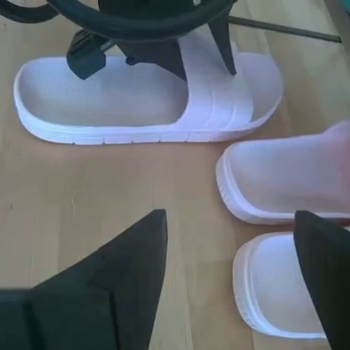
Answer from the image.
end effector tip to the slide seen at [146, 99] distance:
23.4 centimetres
